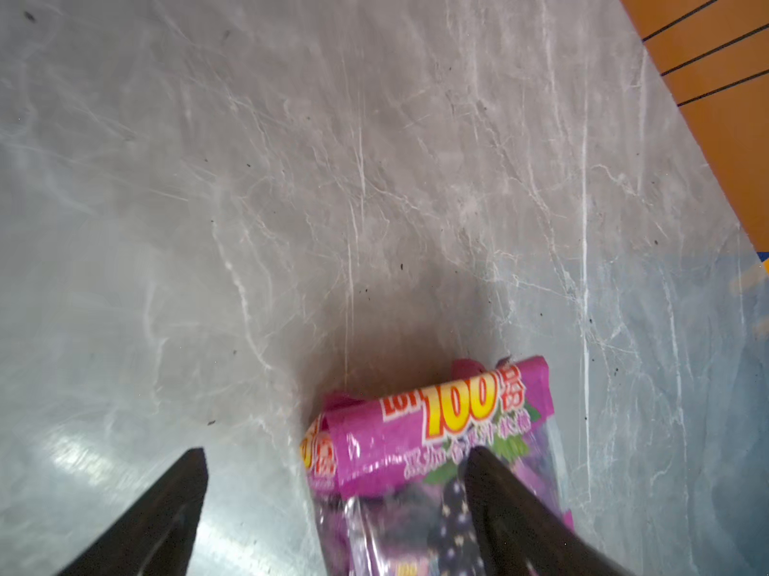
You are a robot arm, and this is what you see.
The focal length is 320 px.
the large purple packet ahead of fingertips along the approach axis	3.6 centimeters
the large purple packet left-right relation to gripper	Right
